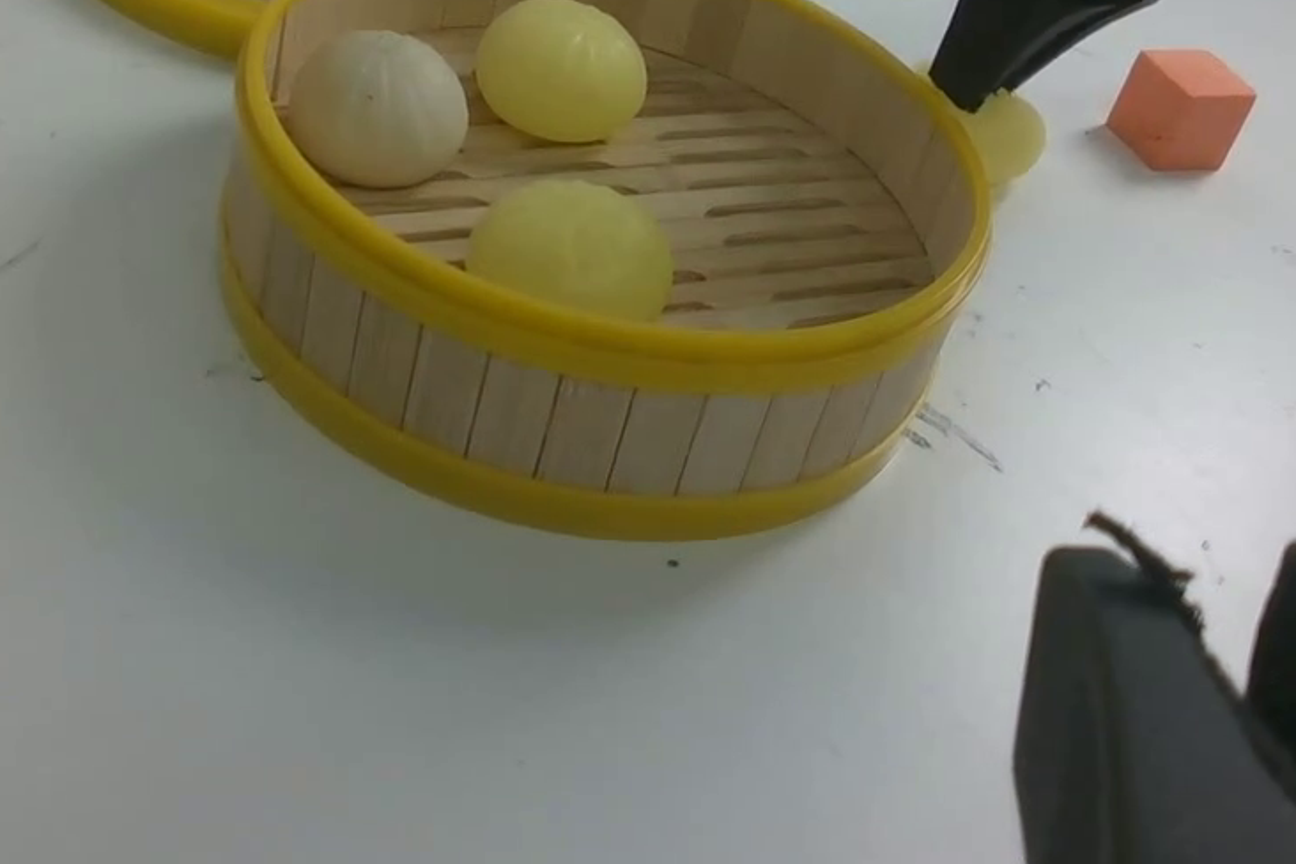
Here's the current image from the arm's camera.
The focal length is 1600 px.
Do you know how wide the orange cube is? (Unit: cm) A rough figure will do.
I'd say 5 centimeters.
What's the straight distance from the orange cube at (x=1185, y=98) over to the steamer basket at (x=696, y=425)? (Unit: cm) A rough figure will do.
approx 31 centimeters
Can you tell how far the steamer basket at (x=696, y=425) is from the camera? (Unit: cm) A rough figure will do.
About 39 centimeters.
